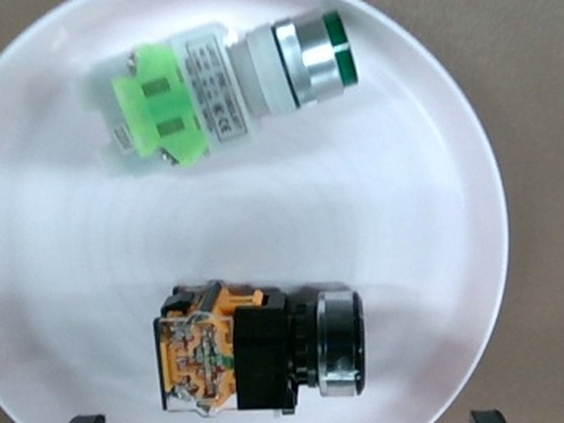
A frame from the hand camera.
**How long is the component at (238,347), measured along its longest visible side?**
Around 6.6 cm.

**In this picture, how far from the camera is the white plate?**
Around 21.4 cm.

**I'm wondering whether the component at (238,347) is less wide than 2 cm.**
Nope.

